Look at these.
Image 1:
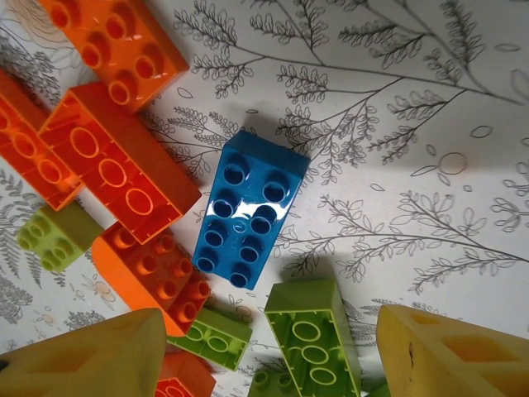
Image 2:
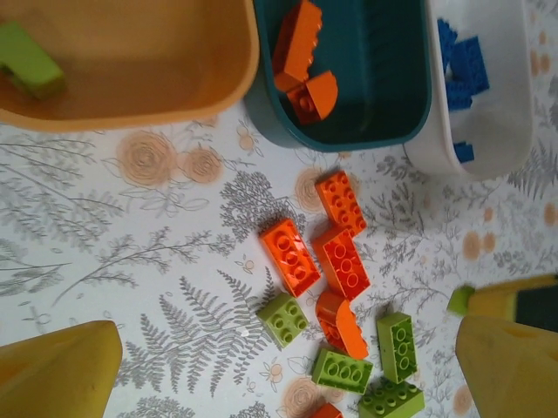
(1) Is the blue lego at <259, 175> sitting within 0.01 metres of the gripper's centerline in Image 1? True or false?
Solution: false
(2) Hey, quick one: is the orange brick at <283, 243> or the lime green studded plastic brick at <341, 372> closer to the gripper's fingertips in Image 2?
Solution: the orange brick
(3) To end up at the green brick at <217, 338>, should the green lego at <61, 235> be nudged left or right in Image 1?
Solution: right
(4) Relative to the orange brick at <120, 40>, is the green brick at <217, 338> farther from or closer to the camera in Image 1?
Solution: farther
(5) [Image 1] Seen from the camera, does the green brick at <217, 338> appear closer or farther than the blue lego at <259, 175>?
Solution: farther
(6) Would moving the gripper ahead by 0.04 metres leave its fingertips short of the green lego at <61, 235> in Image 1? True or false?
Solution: true
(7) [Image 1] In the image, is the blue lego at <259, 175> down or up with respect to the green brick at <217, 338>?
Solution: up
